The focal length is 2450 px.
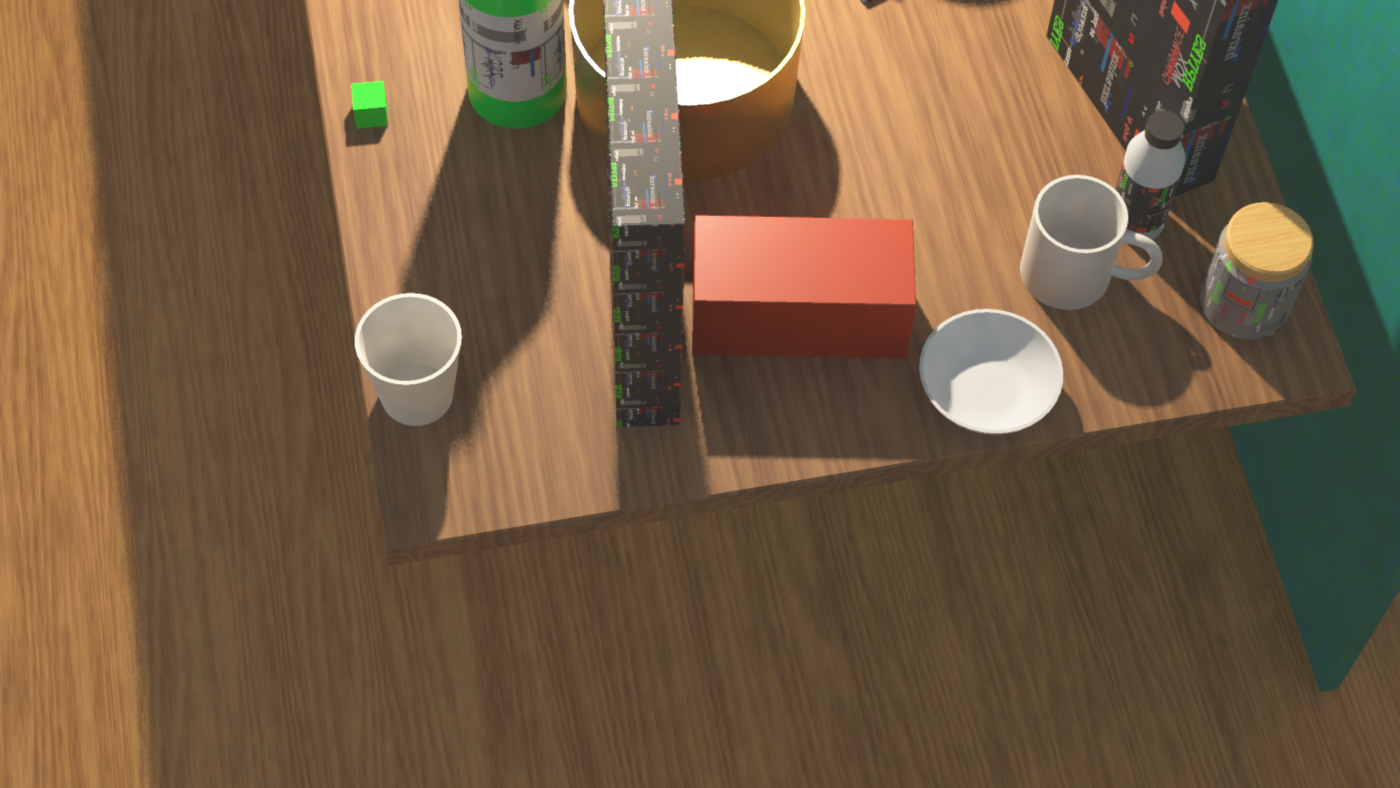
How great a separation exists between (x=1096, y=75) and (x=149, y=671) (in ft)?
3.94

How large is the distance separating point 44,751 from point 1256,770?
1280 mm

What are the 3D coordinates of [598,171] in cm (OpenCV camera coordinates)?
(-8.8, -19.4, 213.3)

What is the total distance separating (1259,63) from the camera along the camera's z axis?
2522 millimetres

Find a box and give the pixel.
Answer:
(803, 287)

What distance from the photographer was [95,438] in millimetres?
2764

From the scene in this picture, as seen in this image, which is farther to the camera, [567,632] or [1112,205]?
[567,632]

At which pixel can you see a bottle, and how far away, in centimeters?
[1152, 173], 202.2 centimeters

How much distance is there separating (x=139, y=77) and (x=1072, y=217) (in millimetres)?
1393

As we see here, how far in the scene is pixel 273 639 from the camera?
2647 millimetres

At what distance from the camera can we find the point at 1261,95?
253.0cm

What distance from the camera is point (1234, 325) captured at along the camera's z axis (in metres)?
2.04

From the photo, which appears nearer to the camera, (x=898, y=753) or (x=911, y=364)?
(x=911, y=364)

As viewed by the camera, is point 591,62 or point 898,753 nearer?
point 591,62

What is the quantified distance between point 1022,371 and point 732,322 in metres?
0.25

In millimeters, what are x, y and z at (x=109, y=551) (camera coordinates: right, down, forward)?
(-650, 173, 2695)

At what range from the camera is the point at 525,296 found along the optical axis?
206.8 cm

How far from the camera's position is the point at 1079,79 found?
218.5 centimetres

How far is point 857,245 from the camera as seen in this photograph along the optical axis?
78.66 inches
